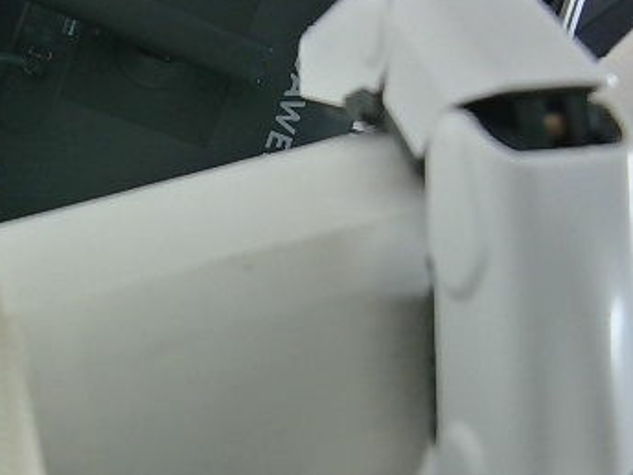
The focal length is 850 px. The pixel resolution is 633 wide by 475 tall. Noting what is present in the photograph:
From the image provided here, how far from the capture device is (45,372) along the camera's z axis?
0.09 metres

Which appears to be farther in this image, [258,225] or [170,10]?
[170,10]

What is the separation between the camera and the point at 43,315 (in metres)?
0.09

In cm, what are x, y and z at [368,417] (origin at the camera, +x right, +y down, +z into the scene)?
(0.6, 2.0, 9.5)

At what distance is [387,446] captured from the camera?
95mm

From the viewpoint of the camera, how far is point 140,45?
22.94 inches

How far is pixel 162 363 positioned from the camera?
88 millimetres

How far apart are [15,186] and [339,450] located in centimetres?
59.4

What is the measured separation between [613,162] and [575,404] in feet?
0.07

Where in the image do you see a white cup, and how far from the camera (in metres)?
(214, 393), 0.089 metres

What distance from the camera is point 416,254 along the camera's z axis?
9.4 cm

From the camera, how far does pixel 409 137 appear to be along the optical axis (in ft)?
0.31

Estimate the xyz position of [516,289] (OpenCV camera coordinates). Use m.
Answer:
(0.018, 0.005, 0.079)

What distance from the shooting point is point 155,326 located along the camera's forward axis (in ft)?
0.29

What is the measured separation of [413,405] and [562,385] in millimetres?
21

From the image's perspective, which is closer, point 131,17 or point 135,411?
point 135,411

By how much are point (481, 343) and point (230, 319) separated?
0.03m

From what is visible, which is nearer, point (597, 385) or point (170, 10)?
point (597, 385)
